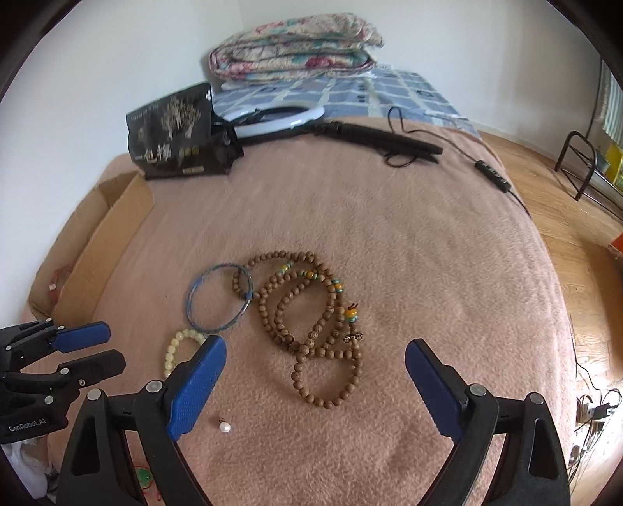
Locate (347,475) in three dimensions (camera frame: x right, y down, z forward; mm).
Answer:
(23, 139, 117)

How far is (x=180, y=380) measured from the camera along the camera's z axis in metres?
0.074

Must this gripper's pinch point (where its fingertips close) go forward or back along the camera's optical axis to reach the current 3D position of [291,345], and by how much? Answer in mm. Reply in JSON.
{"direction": "forward", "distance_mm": 37}

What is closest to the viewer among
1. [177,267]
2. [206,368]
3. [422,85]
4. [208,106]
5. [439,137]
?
[206,368]

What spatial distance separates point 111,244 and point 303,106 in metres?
0.482

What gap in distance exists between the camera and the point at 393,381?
151 mm

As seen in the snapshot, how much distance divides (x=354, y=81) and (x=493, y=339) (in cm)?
95.3

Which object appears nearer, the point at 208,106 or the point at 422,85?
the point at 208,106

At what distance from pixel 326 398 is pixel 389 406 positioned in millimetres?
45

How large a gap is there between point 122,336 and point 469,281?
0.352m

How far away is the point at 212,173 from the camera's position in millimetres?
329

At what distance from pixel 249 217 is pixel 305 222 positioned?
0.220ft

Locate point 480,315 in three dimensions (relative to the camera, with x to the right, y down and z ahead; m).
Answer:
(0.145, 0.039, 0.168)

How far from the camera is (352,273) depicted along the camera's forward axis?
20.6 cm

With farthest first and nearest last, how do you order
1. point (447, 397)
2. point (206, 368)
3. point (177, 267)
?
point (177, 267) > point (206, 368) > point (447, 397)

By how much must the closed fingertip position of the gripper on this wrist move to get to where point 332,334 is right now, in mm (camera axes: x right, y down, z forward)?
(13, 11, 43)

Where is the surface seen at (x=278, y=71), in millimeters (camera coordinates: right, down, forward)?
(-150, -855, 756)

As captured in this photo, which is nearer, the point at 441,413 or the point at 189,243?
the point at 441,413

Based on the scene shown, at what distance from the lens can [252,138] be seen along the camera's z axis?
360 mm

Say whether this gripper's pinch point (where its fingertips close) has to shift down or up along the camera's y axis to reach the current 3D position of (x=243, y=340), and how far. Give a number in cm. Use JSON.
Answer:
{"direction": "down", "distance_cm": 2.0}

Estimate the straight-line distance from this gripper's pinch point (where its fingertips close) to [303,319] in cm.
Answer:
5.7

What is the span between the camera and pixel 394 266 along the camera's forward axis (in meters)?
0.206

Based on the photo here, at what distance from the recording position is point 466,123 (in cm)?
43.0

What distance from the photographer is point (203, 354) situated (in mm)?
92

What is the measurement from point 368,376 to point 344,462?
2.59 inches

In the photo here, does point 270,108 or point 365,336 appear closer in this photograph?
point 365,336

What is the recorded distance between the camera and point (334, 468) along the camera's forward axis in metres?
0.120
